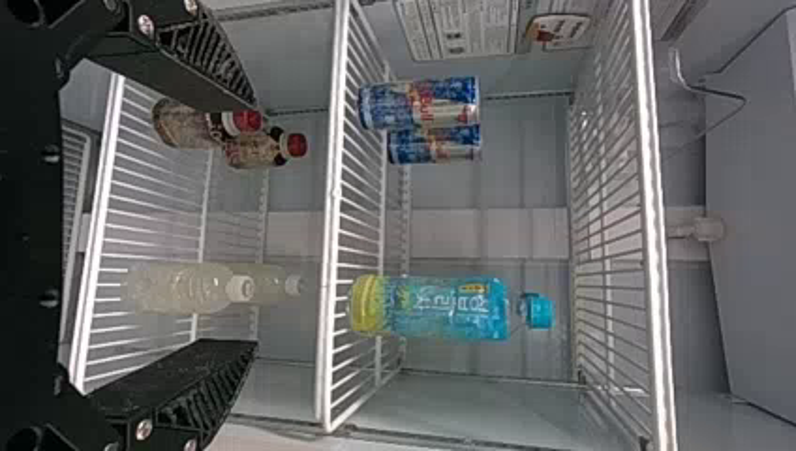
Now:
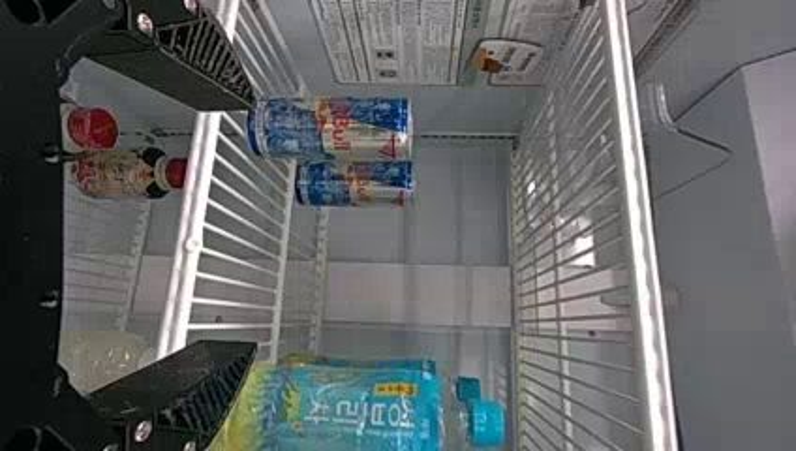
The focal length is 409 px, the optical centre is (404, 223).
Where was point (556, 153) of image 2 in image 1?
[602, 107]
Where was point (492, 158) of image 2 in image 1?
[551, 112]
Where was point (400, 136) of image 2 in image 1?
[471, 106]
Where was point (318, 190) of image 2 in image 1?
[405, 151]
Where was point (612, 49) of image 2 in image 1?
[635, 27]
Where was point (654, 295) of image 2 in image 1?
[658, 213]
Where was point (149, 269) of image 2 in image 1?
[273, 222]
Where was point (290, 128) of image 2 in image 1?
[388, 107]
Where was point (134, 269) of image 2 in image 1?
[263, 222]
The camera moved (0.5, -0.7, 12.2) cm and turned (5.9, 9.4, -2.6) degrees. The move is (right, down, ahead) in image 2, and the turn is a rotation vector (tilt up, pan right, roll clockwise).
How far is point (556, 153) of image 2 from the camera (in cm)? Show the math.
In image 1: (602, 107)
Lens distortion: small
Corrected for the turn = (602, 107) rotated by (-5.9, -9.4, 2.6) degrees = (525, 164)
Shift in x = 525 − 556 = -31 px
Pixels from centre = 525 − 404 = 121 px
Depth = (focal length × move right − pixels from centre × move ahead) ÷ shift = (409 × 0.5 − 121 × 12.2) ÷ (-31) = (204.5 − 1476.2) ÷ (-31) = -1271.7 ÷ (-31) = 41.0 cm
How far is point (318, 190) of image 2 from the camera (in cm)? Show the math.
In image 1: (405, 151)
Lens distortion: small
Corrected for the turn = (405, 151) rotated by (-5.9, -9.4, 2.6) degrees = (340, 192)
Shift in x = 340 − 318 = 22 px
Pixels from centre = 340 − 404 = -64 px
Depth = (focal length × move right − pixels from centre × move ahead) ÷ shift = (409 × 0.5 − (-64) × 12.2) ÷ 22 = (204.5 − (-780.8)) ÷ 22 = 985.3 ÷ 22 = 44.8 cm
